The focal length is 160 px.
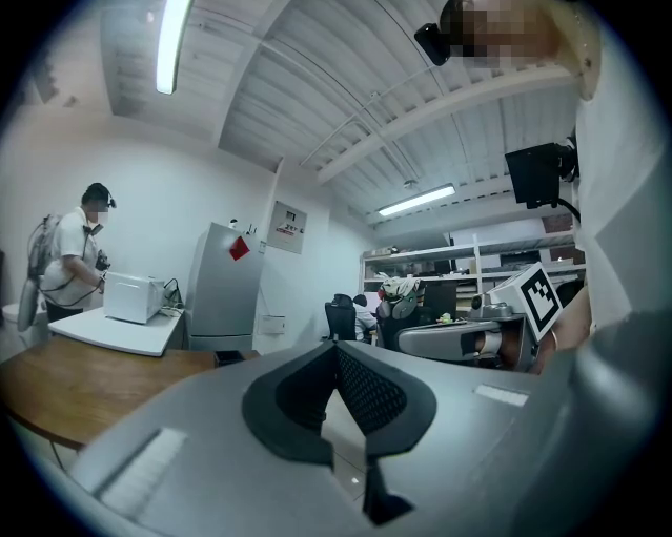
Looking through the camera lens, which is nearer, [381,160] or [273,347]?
[273,347]

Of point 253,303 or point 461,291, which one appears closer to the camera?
point 253,303

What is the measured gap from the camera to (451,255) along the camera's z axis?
2350mm

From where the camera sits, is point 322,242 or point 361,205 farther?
point 361,205

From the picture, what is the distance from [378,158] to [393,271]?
2.26 metres

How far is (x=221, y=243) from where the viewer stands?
3.433 ft

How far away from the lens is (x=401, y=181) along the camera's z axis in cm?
228.0

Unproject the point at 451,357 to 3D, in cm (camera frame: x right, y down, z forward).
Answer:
(10.1, 7.9, 11.1)

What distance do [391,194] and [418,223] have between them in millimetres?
955

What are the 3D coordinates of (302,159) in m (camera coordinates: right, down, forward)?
(-0.489, -1.593, 2.010)

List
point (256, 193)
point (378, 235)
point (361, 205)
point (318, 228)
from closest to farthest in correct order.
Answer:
point (256, 193) < point (318, 228) < point (361, 205) < point (378, 235)

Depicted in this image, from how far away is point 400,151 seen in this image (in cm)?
172.6

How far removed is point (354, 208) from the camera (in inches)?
128.46

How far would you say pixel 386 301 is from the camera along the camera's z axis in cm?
115.9

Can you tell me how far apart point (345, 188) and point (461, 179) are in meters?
1.95

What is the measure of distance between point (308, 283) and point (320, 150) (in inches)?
71.75

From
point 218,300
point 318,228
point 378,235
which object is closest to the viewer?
point 218,300

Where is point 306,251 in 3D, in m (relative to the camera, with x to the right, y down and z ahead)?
(-0.395, -0.226, 2.095)

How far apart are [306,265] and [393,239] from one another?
8.094 feet

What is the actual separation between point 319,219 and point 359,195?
1.09m

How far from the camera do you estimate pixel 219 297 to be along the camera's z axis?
3.365ft

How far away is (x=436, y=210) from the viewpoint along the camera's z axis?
2849 mm

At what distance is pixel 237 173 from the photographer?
1.65 m
